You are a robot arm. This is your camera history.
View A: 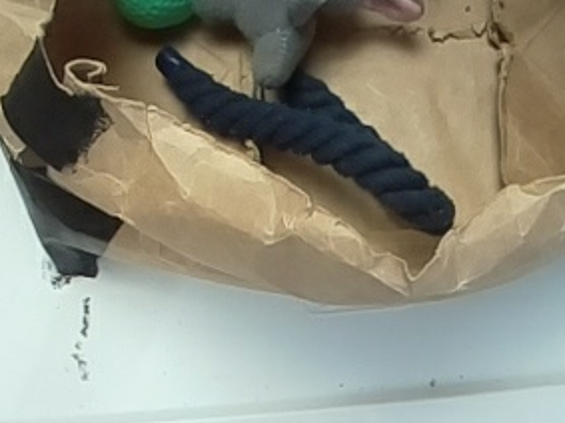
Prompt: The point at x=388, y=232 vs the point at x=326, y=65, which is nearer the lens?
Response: point at x=388, y=232

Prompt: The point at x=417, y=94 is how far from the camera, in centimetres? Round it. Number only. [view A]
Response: 30

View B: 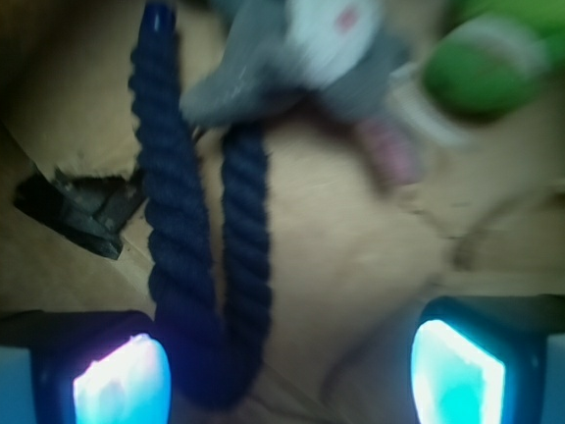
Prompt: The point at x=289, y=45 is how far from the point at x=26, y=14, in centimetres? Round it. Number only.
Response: 13

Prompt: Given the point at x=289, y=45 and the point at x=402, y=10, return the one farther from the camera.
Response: point at x=402, y=10

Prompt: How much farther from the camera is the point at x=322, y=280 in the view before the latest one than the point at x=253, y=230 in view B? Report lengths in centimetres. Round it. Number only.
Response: 5

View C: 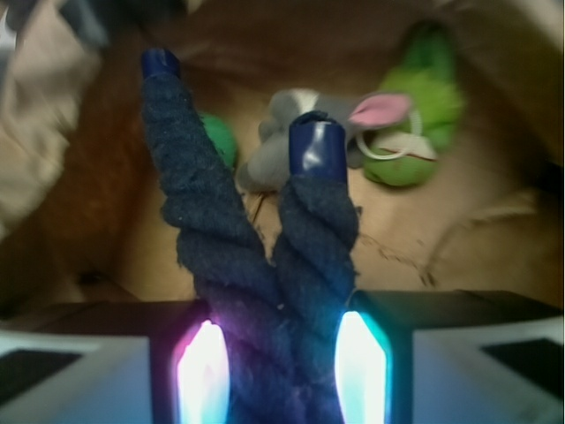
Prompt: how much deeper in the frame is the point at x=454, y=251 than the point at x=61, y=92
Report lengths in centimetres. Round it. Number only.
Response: 7

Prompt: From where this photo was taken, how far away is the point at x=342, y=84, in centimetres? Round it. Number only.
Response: 17

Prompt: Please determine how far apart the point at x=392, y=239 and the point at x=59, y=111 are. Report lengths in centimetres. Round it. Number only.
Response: 17

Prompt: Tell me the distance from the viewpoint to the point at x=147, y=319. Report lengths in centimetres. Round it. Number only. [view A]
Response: 29

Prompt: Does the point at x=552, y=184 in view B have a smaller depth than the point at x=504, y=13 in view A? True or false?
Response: True.

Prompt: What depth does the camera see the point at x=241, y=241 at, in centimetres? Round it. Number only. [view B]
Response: 12

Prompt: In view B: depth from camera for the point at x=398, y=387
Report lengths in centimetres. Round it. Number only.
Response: 13

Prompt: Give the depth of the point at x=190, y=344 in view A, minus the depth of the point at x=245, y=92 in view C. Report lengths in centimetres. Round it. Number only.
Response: 10

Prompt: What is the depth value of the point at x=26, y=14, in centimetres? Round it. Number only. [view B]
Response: 12

